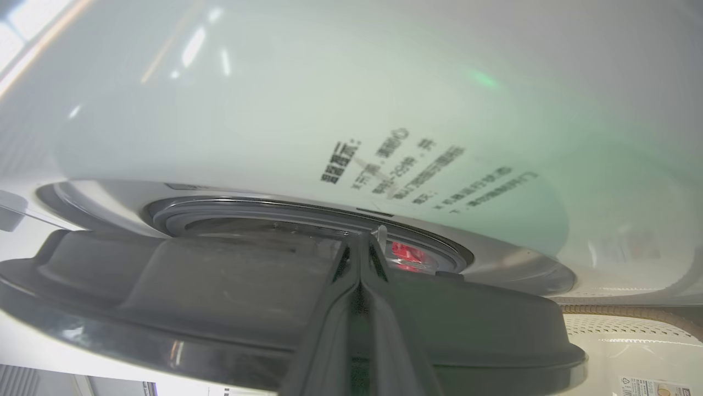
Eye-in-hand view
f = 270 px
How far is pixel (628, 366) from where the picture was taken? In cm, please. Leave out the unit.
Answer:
37.0
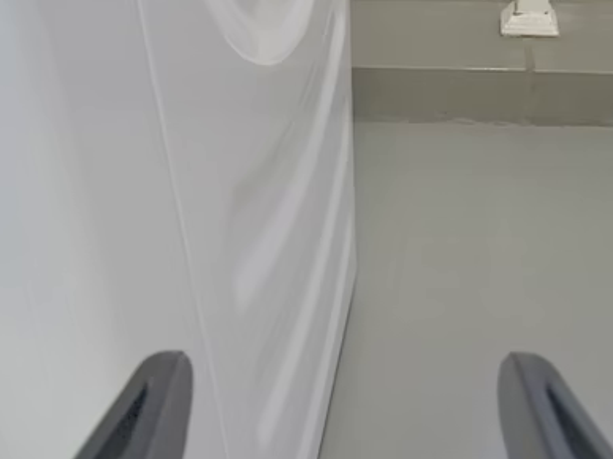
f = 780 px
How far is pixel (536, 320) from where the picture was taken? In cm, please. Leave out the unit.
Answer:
65.5
